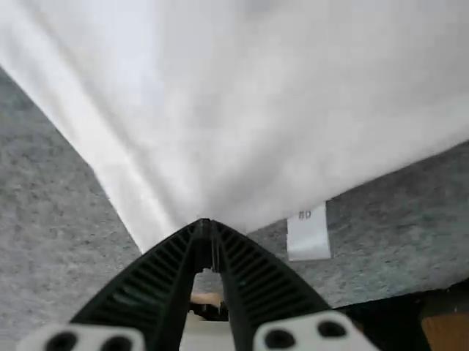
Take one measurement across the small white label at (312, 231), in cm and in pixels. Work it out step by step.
Real size ≈ 2.0 cm
Endpoints: (287, 234), (327, 230)
Size in the image = √((327 - 287)² + (234 - 230)²) = 40 px
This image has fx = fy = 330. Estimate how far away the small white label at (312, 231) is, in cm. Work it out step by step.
Depth = focal length · real size / size in the image = 330 · 2.0 / 40 = 16.5 cm
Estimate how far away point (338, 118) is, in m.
0.120
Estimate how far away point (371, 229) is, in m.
0.170
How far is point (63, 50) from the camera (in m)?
0.106
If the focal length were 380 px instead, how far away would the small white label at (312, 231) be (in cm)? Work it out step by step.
Depth = focal length · real size / size in the image = 380 · 2.0 / 40 = 19.0 cm
